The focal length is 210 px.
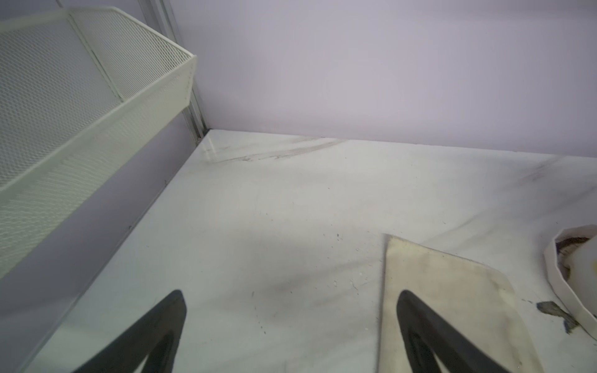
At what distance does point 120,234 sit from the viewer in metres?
0.328

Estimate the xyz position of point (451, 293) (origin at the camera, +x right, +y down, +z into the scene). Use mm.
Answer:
(171, 110, 226)

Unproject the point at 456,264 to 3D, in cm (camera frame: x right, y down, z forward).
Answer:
(19.3, 8.9, 24.7)

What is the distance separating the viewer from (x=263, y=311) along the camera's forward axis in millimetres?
230

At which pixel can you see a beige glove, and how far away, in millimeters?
[436, 291], 228 millimeters

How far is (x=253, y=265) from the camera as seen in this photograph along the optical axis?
265 millimetres

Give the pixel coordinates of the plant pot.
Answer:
(585, 271)

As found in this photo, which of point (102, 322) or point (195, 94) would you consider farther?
point (195, 94)

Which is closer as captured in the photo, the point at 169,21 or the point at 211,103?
the point at 169,21

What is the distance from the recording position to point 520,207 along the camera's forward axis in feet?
0.999

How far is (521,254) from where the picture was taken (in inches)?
10.16

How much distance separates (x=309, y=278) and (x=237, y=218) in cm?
13.4

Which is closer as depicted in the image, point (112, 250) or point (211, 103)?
point (112, 250)

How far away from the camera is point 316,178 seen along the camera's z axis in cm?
36.3

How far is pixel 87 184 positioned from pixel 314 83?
35.6 centimetres

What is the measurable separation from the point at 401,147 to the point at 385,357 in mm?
329

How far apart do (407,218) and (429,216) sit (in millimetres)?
32

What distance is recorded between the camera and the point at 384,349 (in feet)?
0.649

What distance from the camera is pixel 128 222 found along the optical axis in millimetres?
340
